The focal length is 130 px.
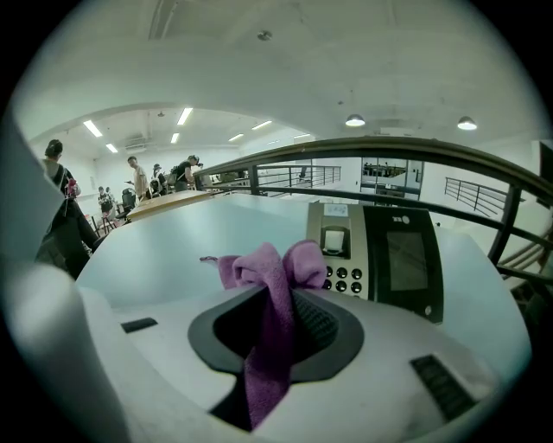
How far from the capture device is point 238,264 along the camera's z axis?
10.0cm

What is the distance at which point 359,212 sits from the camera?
127 millimetres

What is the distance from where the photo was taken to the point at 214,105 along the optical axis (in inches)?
72.16

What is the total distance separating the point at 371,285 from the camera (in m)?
0.093

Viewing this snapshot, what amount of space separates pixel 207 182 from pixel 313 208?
219.2 cm

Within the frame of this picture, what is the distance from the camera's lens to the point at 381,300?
84 millimetres

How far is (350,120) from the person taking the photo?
9.264 ft

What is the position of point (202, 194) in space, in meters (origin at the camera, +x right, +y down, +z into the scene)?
(-0.754, -0.235, 1.223)

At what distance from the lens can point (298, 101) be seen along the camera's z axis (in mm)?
2916

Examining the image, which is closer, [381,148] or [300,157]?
[381,148]

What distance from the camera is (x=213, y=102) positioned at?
1.784 meters

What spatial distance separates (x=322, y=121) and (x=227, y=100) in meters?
3.683

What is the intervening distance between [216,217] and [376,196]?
0.647 metres

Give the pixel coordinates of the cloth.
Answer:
[270,299]

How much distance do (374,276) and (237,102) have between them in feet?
10.549

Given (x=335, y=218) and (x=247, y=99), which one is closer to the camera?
(x=335, y=218)

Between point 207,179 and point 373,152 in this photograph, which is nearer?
point 373,152

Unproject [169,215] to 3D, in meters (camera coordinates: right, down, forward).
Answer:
(-0.530, -0.006, 0.544)
